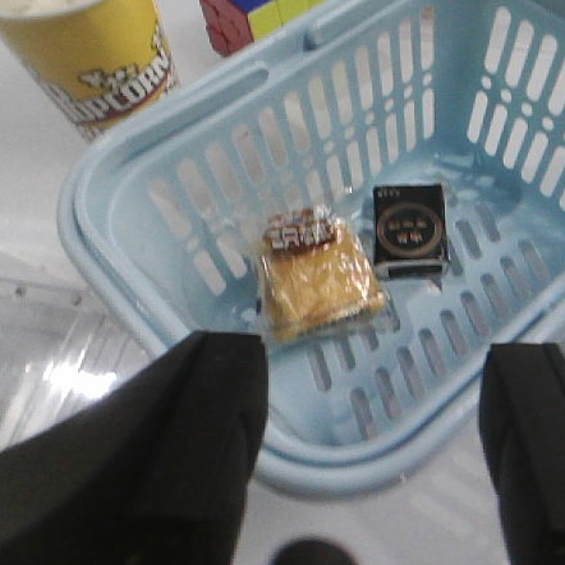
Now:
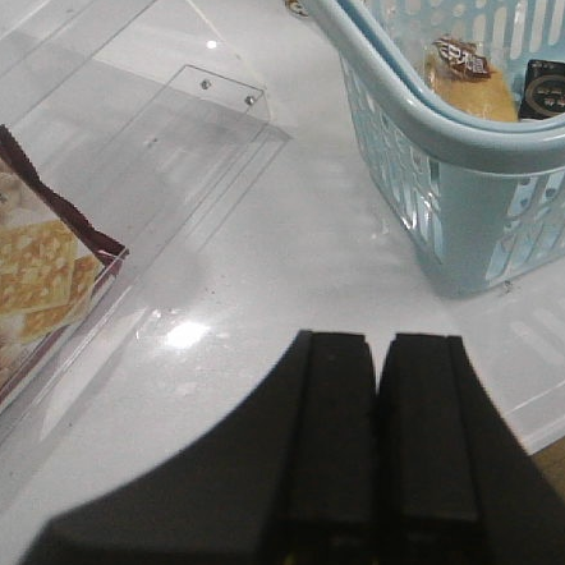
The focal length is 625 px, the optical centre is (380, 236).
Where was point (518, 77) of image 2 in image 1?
[367, 203]
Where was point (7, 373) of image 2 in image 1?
out of view
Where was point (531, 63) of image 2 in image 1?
[376, 191]
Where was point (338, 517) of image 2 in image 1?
on the gripper
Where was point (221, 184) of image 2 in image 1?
[67, 414]
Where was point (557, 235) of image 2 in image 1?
hidden
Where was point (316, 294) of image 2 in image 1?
hidden
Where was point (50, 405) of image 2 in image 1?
out of view
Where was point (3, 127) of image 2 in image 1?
out of view
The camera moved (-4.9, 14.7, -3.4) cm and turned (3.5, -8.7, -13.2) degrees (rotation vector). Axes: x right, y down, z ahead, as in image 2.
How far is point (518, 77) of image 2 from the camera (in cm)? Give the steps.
Match in image 1: (367, 203)
Lens distortion: small
With the camera's turn undone = (367, 203) rotated by (-3.5, 8.7, 13.2) degrees = (465, 250)
Shift in y = 250 − 77 = 173 px
Pixels from centre = 250 − 236 = 14 px
Depth = (focal length × move down − pixels from centre × move ahead) ÷ shift = (625 × 14.7 − 14 × (-3.4)) ÷ 173 = (9187.5 − (-47.6)) ÷ 173 = 9235.1 ÷ 173 = 53.4 cm
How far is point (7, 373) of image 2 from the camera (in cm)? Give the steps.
Match in image 1: out of view, so can't triangulate
Depth by eye ≈ 37.3 cm
